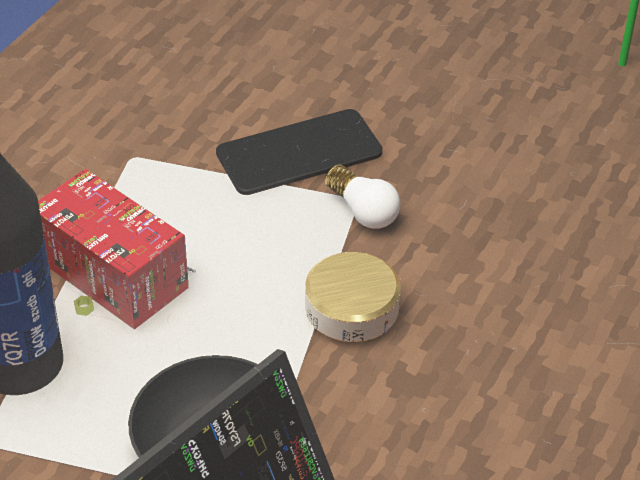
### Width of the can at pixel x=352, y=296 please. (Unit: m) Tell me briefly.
About 0.08 metres, judging by the image.

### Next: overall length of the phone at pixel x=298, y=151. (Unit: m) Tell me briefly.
It comes to about 0.16 metres.

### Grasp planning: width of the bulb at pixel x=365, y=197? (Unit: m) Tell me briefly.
Probably around 0.04 metres.

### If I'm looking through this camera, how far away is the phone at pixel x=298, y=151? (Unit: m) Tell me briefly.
About 1.50 metres.

